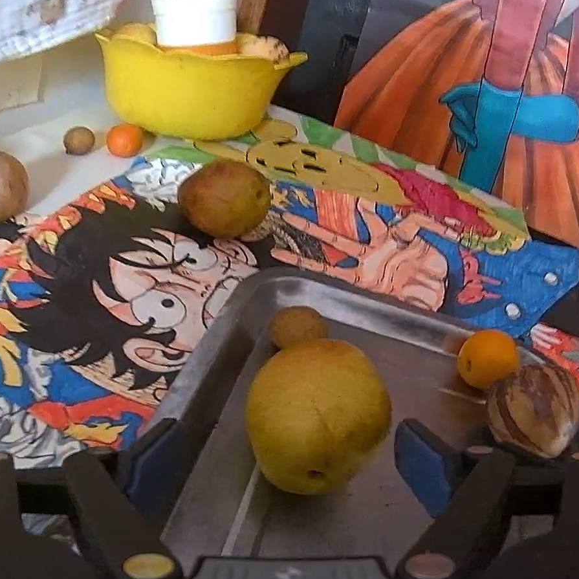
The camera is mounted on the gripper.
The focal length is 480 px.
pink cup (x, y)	Not in frame
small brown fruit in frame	1
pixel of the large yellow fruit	(318, 416)
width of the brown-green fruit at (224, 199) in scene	5.3 cm
